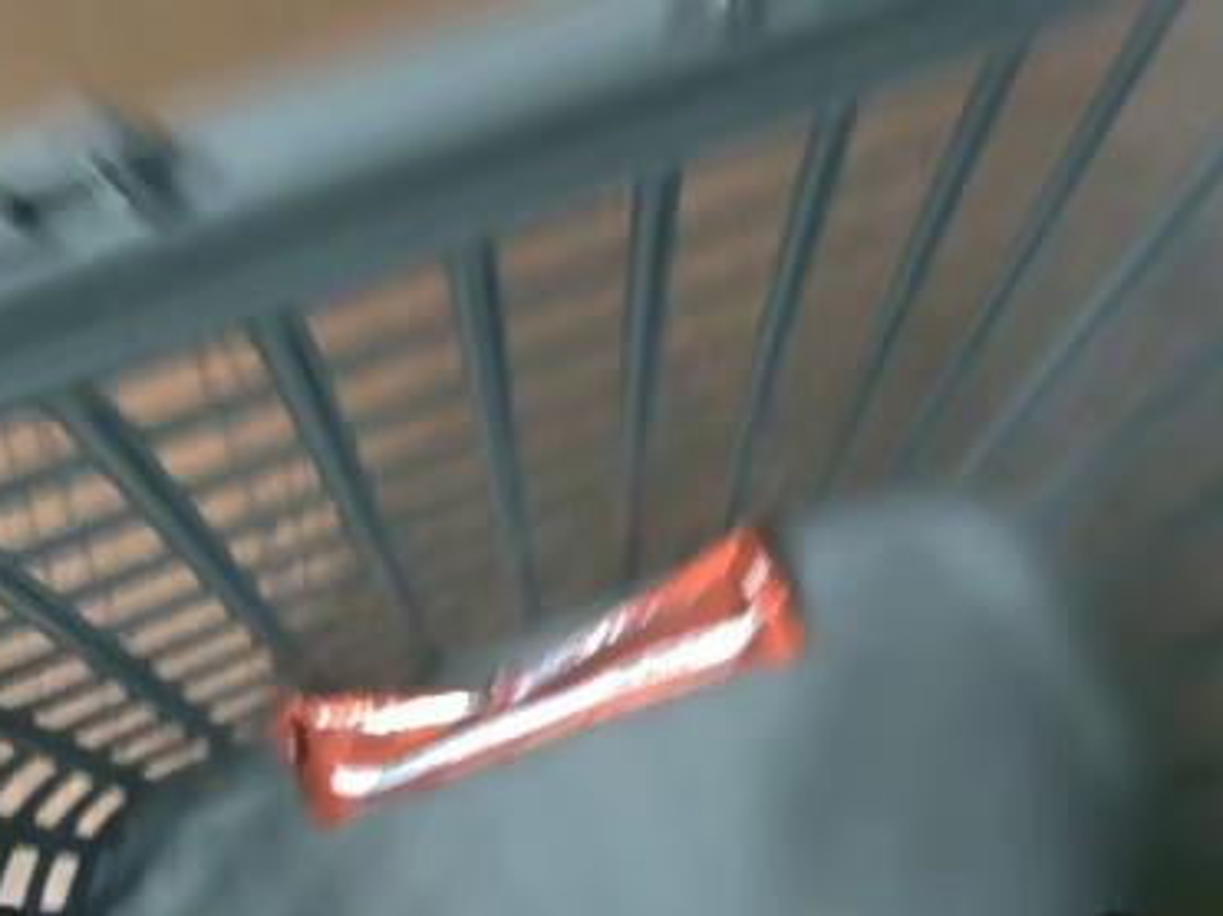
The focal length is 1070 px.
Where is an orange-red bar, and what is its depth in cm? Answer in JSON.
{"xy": [538, 673], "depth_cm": 37.4}
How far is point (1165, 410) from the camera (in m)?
0.30
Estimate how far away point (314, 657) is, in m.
0.32
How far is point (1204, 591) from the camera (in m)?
0.31
